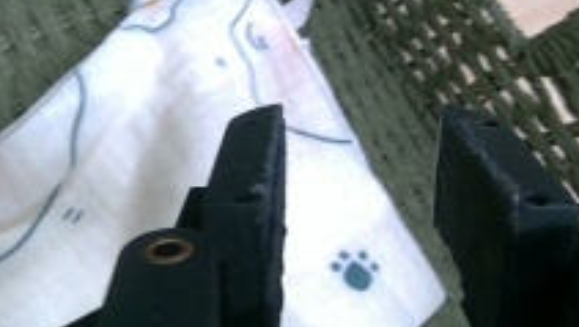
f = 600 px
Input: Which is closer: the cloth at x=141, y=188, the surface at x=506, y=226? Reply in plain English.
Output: The surface at x=506, y=226 is nearer the lens.
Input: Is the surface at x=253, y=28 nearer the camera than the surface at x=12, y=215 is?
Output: No
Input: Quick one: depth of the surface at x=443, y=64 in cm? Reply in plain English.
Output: Approximately 23.1 centimeters.
